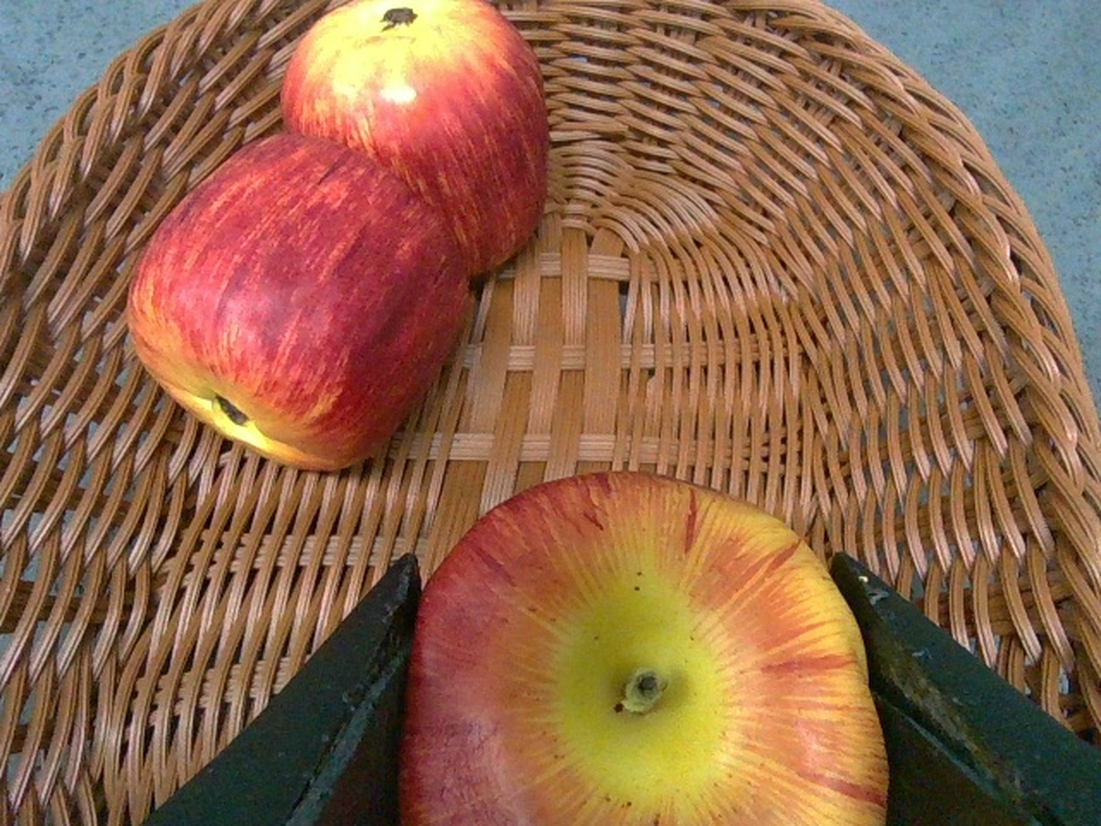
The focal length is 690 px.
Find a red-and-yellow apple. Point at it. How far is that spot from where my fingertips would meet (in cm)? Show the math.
Where the fingertips would meet: at (610, 568), depth ≈ 10.2 cm
Red-and-yellow apple: at (645, 661), depth ≈ 7.9 cm
Ahead = object depth - fingertip depth = 7.9 - 10.2 = -2.3 cm
Right of the fingertips ≈ 0.2 cm
Down from the fingertips ≈ 0.6 cm
Distance = √(ahead² + right² + down²) = √((-2.3)² + 0.2² + 0.6²) = 2.4 cm
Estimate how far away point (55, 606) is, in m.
0.144
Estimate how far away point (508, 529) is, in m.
0.083
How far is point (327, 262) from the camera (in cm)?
13.1
